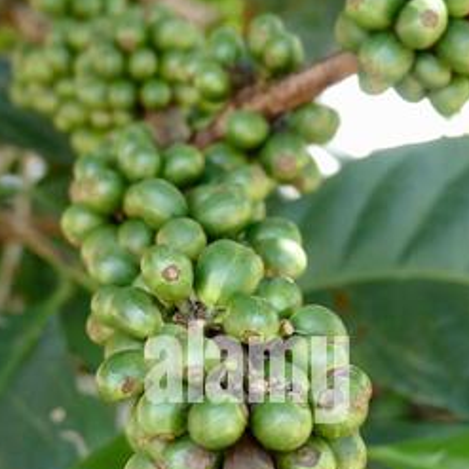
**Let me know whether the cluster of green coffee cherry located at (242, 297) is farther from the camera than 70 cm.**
nope

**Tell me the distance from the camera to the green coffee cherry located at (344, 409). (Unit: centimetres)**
38.3 cm

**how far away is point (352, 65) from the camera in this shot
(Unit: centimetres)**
45.9 cm

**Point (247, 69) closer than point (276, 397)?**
nope

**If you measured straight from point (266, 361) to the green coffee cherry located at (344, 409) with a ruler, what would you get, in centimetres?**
1.9 cm

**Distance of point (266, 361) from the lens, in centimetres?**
38.5 cm

